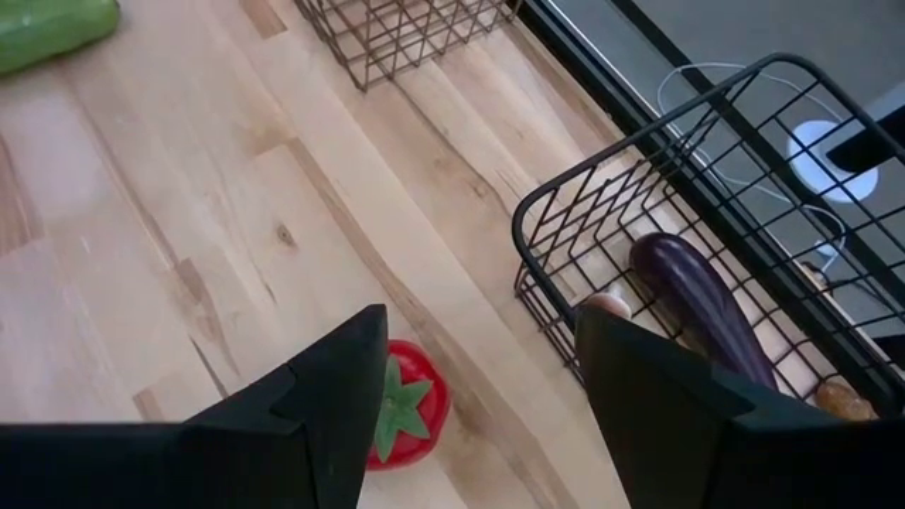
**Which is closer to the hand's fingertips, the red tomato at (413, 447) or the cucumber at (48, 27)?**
Go with the red tomato.

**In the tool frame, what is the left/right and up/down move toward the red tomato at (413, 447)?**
Move 0.030 m left and 0.122 m down.

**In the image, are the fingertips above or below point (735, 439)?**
The fingertips appear above point (735, 439) in the image.

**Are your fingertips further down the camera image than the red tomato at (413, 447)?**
No.

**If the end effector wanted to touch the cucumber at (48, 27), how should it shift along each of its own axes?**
Move 0.302 m left, 0.091 m up and 0.269 m forward.

